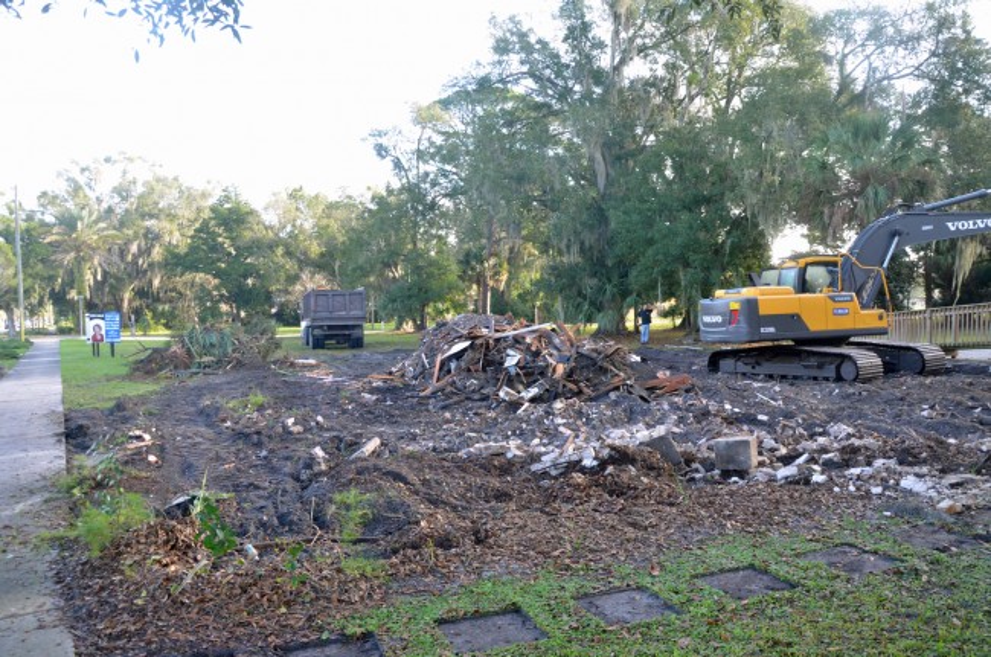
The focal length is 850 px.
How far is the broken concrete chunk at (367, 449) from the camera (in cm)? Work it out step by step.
Endpoints: (350, 459), (378, 437)
Actual size ≈ 39.6 cm
Size in pixels = √((378 − 350)² + (459 − 437)²) = 36 px
Distance = focal length × actual size / size in pixels = 850 × 39.6 / 36 = 935.0 cm
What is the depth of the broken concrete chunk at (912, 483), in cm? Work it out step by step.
Endpoints: (899, 480), (929, 487)
Actual size ≈ 26.9 cm
Size in pixels = √((929 − 899)² + (487 − 480)²) = 31 px
Distance = focal length × actual size / size in pixels = 850 × 26.9 / 31 = 737.6 cm
